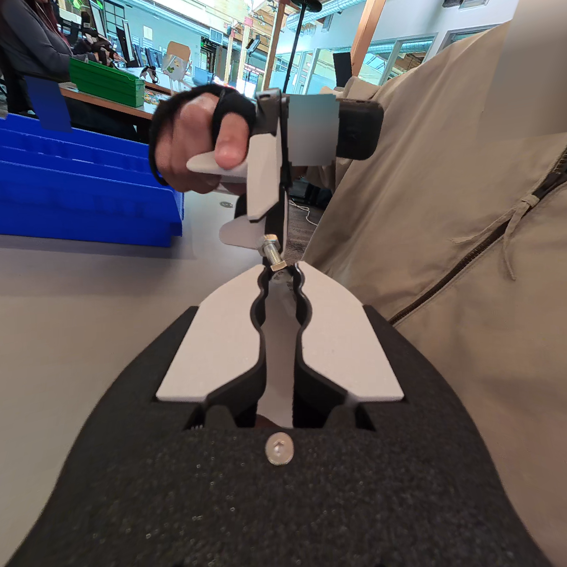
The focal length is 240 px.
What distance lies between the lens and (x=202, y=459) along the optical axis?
4.7 cm

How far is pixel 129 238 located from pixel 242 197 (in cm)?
24.3

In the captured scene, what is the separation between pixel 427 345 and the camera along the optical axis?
26.0cm

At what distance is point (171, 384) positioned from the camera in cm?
6.6

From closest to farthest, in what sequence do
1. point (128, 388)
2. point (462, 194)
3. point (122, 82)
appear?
point (128, 388), point (462, 194), point (122, 82)

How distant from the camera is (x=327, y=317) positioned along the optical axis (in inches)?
3.50

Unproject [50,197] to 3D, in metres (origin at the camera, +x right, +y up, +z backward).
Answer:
(-0.291, 0.108, -0.297)

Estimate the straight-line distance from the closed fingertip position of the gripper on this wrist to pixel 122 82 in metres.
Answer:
1.744

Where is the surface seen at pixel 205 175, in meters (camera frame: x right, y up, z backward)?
(-0.065, 0.091, -0.201)

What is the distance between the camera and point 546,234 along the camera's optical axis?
0.201 m

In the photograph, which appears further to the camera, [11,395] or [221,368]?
[11,395]

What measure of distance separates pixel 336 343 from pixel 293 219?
2685mm

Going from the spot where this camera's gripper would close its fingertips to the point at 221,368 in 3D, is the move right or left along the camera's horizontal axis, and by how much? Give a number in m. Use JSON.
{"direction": "left", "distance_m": 0.017}

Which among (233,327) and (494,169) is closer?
(233,327)

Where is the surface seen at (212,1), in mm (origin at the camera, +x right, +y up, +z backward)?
(-1421, 5671, -4781)

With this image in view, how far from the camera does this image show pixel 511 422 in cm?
19.0

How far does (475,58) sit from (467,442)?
40.7 centimetres

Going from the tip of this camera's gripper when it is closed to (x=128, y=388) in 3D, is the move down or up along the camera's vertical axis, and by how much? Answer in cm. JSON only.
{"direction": "down", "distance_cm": 3.8}

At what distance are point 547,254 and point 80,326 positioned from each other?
436 millimetres

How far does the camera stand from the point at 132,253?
1.168ft

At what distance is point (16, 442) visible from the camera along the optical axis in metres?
0.167

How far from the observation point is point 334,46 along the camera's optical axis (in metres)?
4.533

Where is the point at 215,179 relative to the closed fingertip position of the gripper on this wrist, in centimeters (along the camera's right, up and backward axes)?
(-5.8, 8.1, -6.2)

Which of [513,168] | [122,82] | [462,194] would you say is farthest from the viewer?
[122,82]

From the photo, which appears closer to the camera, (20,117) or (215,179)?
(215,179)

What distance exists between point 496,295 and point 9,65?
8.121ft

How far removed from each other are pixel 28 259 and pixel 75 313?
11.5 centimetres
